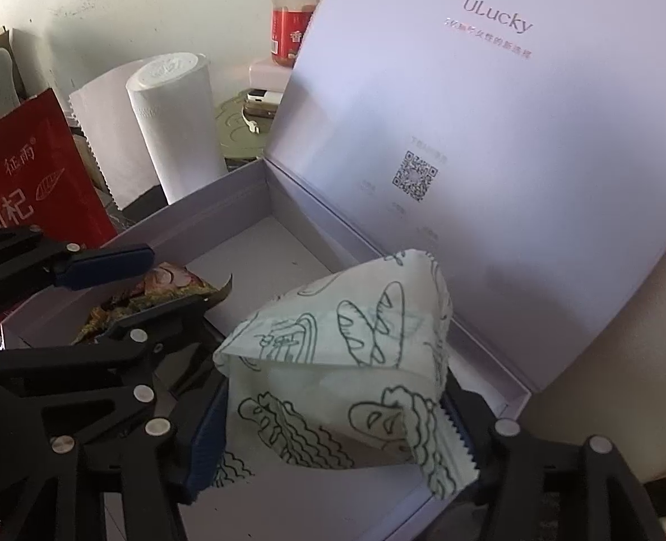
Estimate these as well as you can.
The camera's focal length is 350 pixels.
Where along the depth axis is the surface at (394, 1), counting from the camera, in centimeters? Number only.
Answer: 14.1
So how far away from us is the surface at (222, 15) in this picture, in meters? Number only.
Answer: 0.334
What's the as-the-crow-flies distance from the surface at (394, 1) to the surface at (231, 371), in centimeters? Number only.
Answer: 19.0
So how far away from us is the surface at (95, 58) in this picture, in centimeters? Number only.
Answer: 45.1
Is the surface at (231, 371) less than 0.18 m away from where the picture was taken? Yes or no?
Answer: yes
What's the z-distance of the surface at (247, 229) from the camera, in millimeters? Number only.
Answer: 261
